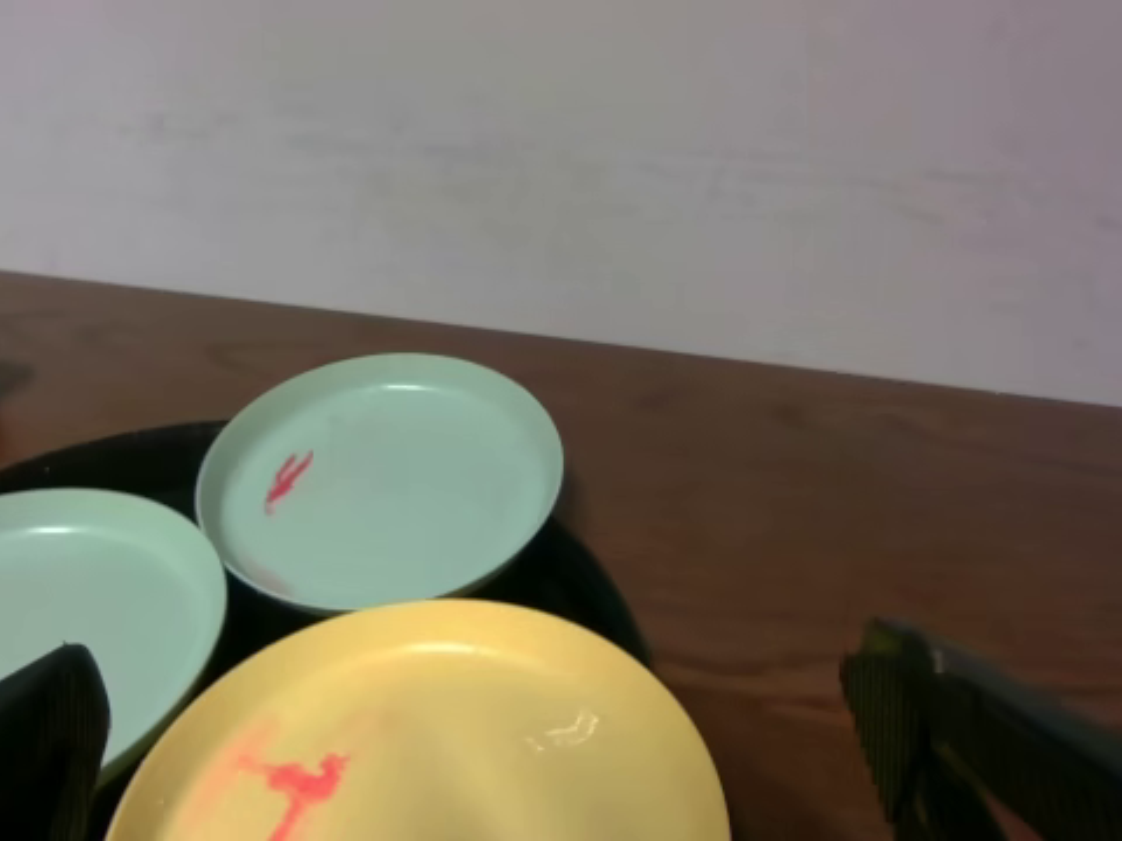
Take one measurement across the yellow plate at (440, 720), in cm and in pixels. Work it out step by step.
Real size ≈ 17.3 cm
Opposite edges: (178, 720), (688, 720)
Size in the image = 688 - 178 = 510 px
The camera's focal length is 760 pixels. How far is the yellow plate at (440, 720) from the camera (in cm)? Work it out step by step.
Depth = focal length · real size / size in the image = 760 · 17.3 / 510 = 25.8 cm
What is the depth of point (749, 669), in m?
0.311
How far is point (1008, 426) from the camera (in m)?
0.503
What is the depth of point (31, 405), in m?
0.498
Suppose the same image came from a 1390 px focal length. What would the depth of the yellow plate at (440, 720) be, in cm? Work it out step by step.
Depth = focal length · real size / size in the image = 1390 · 17.3 / 510 = 47.2 cm
